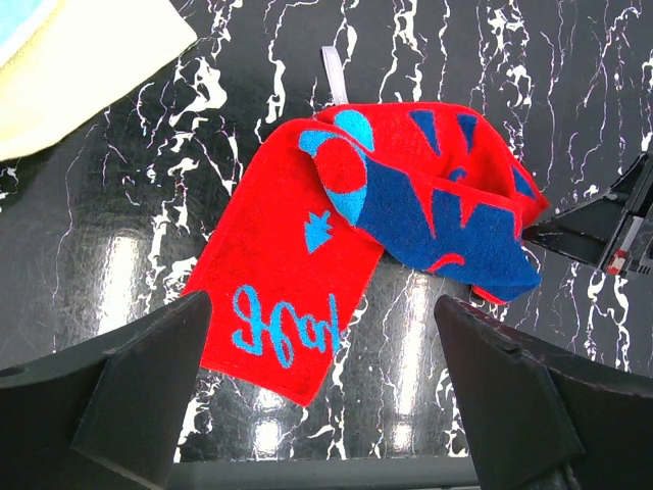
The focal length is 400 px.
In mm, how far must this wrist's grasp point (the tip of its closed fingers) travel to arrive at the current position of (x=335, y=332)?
195

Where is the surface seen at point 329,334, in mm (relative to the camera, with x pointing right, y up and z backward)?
(1, -72, -335)

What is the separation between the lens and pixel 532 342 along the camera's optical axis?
0.10 meters

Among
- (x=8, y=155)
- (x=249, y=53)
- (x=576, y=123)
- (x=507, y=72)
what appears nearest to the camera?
(x=8, y=155)

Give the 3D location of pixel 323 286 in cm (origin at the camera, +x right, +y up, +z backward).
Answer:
(-0.3, -3.1, -33.3)

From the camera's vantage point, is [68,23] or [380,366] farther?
[380,366]

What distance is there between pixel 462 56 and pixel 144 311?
0.36 metres

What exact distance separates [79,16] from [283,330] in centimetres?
26.9

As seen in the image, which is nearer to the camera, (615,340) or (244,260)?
(244,260)

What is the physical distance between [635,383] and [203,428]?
0.31 meters

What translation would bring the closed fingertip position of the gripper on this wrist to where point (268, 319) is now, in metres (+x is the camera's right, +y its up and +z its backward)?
(-0.045, -0.037, -0.169)

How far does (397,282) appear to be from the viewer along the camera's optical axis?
360mm

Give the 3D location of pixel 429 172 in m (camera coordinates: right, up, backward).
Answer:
(0.092, 0.070, -0.363)

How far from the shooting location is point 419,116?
14.12 inches

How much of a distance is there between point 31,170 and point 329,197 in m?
0.21

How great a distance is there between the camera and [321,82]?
0.33 m

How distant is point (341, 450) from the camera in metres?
0.35

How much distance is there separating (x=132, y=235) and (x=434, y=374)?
0.29m

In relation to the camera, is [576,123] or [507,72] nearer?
[507,72]

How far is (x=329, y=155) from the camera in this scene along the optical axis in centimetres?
29.3

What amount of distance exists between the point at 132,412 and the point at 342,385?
0.906 feet

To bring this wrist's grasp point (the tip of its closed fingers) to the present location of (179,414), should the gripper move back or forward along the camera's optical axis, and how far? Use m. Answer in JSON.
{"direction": "back", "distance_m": 0.031}

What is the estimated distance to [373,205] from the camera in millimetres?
303

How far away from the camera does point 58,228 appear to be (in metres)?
0.28

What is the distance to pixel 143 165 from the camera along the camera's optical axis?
0.29 m

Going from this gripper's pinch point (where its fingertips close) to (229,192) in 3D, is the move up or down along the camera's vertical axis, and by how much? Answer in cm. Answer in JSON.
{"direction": "up", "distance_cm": 6.4}

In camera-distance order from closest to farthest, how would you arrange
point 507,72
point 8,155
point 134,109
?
point 8,155 → point 134,109 → point 507,72
